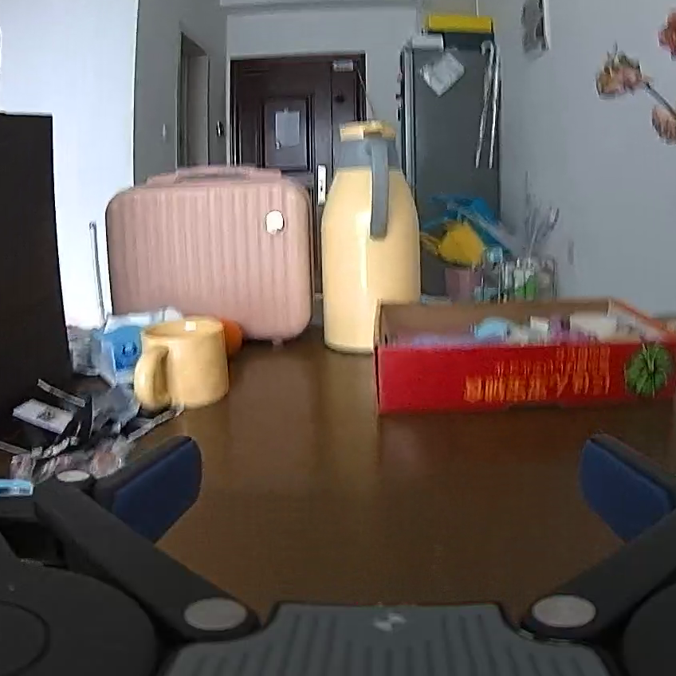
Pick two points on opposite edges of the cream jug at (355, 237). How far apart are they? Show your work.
True size: about 13.5 cm
Opposite edges: (320, 238), (418, 236)
Size in the image = sqrt((418 - 320)^2 + (238 - 236)^2) = 98 px
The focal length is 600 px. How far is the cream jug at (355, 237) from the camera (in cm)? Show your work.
Depth = focal length * true size / size in the image = 600 * 13.5 / 98 = 82.7 cm
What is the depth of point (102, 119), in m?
2.745
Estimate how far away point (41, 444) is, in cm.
45.3
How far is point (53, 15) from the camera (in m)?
2.615
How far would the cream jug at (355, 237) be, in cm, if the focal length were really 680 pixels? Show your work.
Depth = focal length * true size / size in the image = 680 * 13.5 / 98 = 93.7 cm
